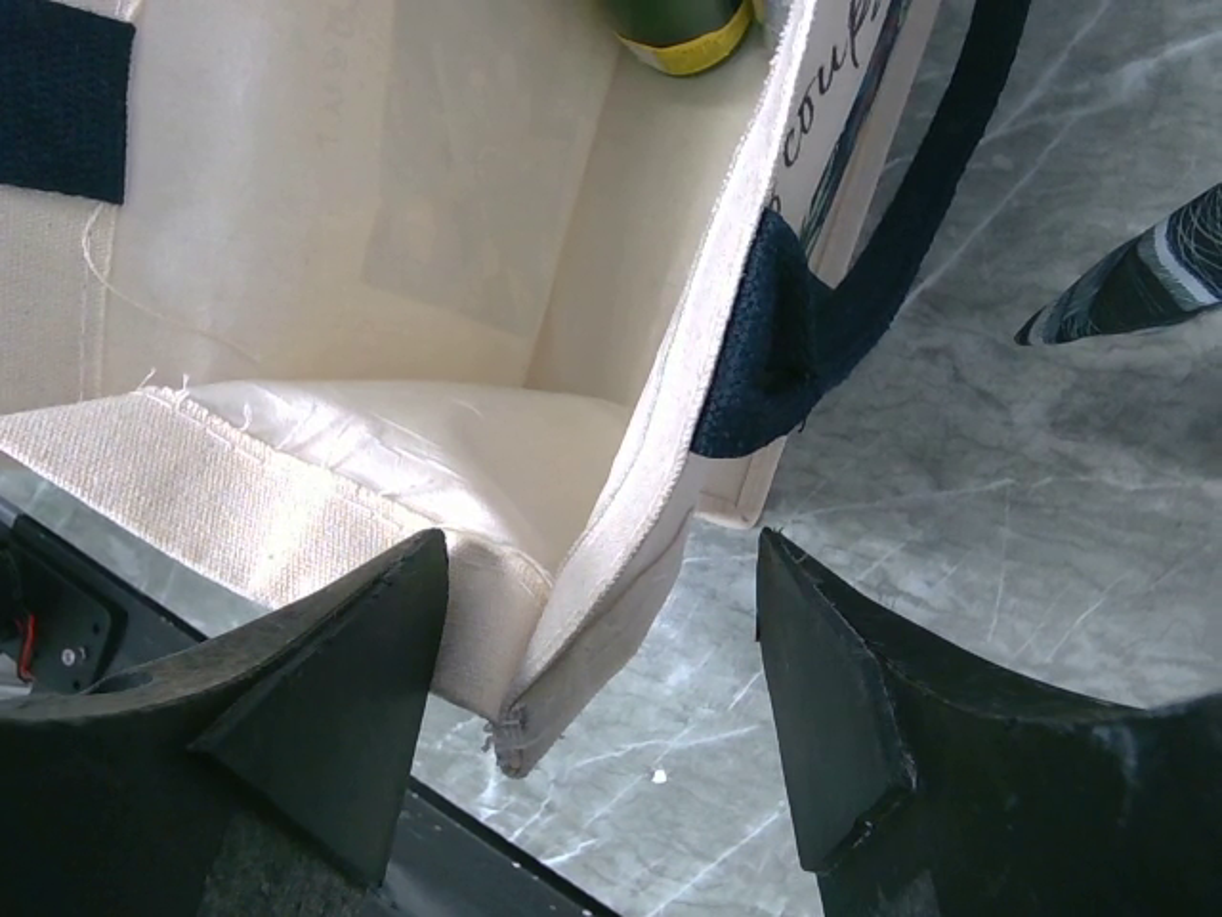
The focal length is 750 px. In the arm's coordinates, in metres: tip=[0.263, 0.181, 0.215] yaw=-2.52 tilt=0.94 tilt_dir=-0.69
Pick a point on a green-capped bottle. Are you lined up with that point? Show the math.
Green-capped bottle: at (680, 37)
Spot straight below the gripper: (763, 505)
Gap right in the picture ~ -0.028 m
Gap up in the picture ~ 0.197 m
Picture right, in the arm's axes = (cos(yaw), sin(yaw)) = (cos(-2.52), sin(-2.52)) = (-0.813, -0.582)
Picture up, in the arm's axes = (-sin(yaw), cos(yaw)) = (0.582, -0.813)
Move = gap right * picture right + gap up * picture up = -0.028 * (-0.813, -0.582) + 0.197 * (0.582, -0.813) = (0.137, -0.144) m
Goal = tip + move = (0.263, 0.181) + (0.137, -0.144) = (0.400, 0.037) m
Distance to move = sqrt(0.137**2 + (-0.144)**2) = 0.199 m
Lined up (within 0.02 m)? 0.199 >= 0.02, so no
